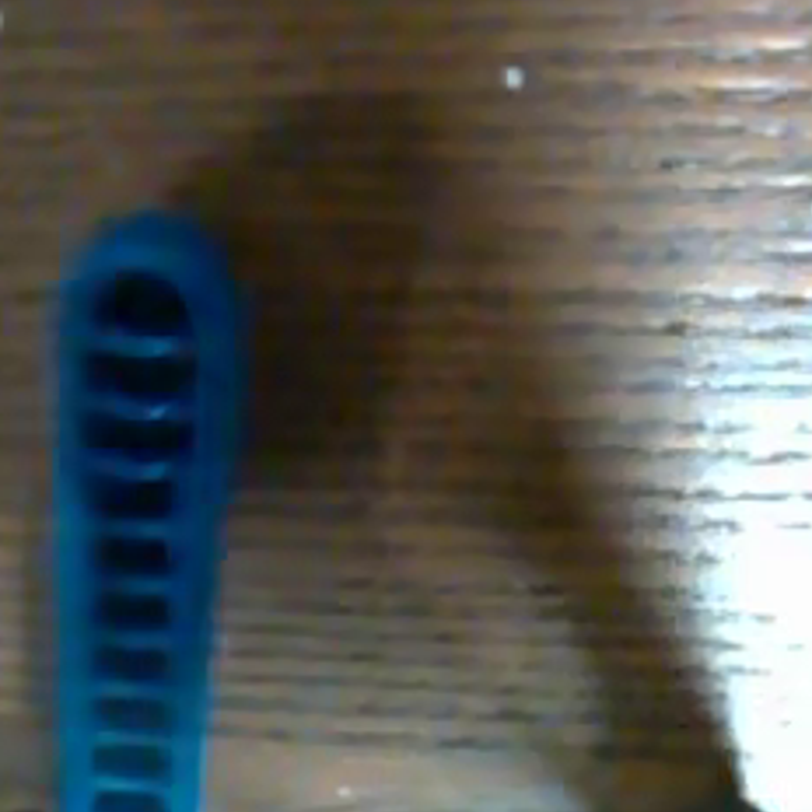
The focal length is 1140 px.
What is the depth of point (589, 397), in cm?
8.0
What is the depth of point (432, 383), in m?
0.08
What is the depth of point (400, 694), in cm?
9.3
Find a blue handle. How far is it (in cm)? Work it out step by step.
Location: (148, 302)
Edge pixels: (57, 652), (208, 652)
Size in pixels = 208 − 57 = 151 px
Real size ≈ 1.1 cm
Depth = focal length × real size / size in pixels = 1140 × 1.1 / 151 = 8.3 cm
